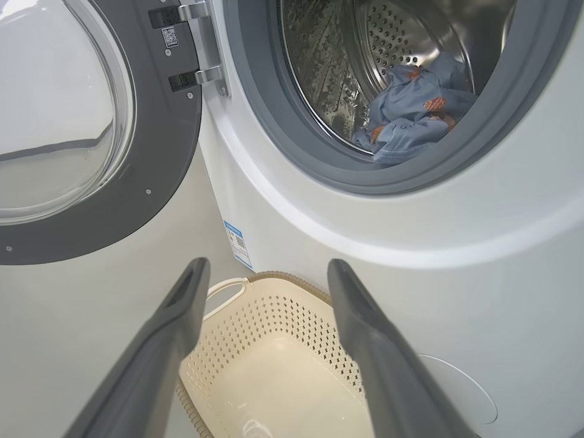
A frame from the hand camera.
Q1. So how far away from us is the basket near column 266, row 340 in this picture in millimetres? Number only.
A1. 509

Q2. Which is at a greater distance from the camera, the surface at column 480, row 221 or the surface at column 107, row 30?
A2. surface at column 107, row 30

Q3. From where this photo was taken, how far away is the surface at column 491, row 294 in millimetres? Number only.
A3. 262

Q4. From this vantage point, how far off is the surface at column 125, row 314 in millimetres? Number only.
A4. 563

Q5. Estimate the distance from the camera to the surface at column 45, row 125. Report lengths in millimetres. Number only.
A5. 310

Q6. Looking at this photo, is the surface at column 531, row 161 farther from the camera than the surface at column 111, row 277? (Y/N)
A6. N

